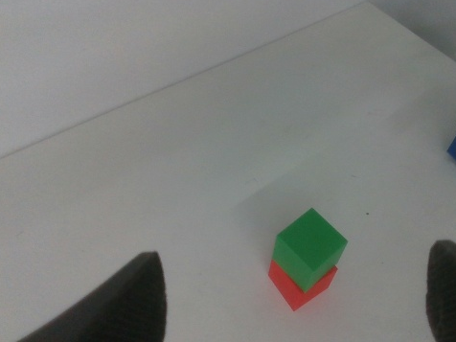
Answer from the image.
how far left or right do the fingers have to go to be in line with the green cube
Use centimetres.
1.8 centimetres to the right
how far is the green cube in front of gripper along the direction its pointing
1) 46.6 centimetres
2) 24.5 centimetres
3) 12.9 centimetres
4) 6.8 centimetres
2
